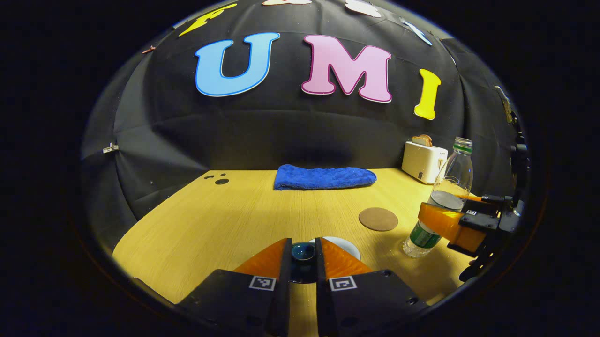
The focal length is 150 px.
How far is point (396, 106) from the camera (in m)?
0.470
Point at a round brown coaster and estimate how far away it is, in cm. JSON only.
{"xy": [378, 219], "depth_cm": 28.2}
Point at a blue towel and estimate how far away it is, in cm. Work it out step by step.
Pixel: (294, 178)
Endpoints: (275, 177), (375, 175)
Size in pixels = sqrt((375 - 275)^2 + (177 - 175)^2) = 100 px
Real size: about 34.3 cm
Depth = focal length * real size / size in pixels = 150 * 34.3 / 100 = 51.5 cm
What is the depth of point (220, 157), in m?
0.573
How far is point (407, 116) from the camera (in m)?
0.488
